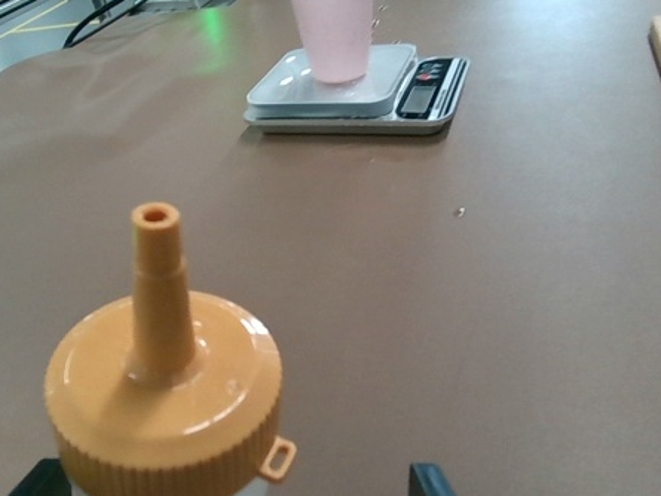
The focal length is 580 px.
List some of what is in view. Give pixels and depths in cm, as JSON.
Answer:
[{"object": "standing sauce", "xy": [168, 425], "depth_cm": 11.4}]

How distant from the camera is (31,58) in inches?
36.61

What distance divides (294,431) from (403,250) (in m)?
0.159

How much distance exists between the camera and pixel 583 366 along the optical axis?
1.011 feet

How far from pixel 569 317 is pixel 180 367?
272 mm

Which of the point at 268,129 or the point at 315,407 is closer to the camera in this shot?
the point at 315,407

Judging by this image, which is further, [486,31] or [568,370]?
[486,31]

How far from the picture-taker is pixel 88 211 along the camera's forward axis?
504 mm

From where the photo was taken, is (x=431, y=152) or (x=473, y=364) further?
(x=431, y=152)

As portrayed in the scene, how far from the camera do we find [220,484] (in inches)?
4.63

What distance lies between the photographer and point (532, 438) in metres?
0.277

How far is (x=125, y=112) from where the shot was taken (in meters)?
0.682

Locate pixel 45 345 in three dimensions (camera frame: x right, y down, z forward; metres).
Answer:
(-0.192, 0.065, 0.370)

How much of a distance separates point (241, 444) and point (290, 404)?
0.197 metres

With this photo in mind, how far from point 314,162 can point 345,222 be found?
0.100m

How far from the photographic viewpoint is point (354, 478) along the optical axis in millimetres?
270

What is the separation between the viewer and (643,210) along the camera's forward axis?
0.406 meters

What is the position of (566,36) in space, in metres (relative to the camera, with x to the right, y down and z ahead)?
(0.262, -0.236, 0.668)
